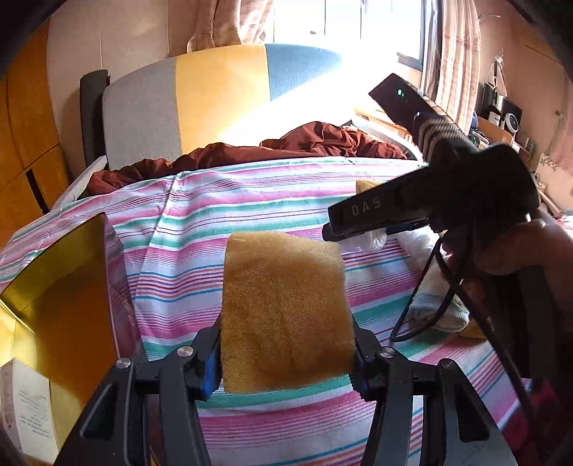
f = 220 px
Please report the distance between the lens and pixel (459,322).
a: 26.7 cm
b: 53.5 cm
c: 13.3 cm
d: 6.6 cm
c

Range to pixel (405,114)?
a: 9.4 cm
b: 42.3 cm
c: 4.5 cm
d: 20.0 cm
a

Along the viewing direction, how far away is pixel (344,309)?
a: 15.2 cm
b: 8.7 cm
b

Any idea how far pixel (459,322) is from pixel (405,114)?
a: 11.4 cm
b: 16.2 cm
b

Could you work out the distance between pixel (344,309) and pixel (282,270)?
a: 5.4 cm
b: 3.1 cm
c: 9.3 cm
b

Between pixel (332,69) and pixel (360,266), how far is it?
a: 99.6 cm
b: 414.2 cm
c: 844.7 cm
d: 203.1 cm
a

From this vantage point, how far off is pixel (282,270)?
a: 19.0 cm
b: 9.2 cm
b

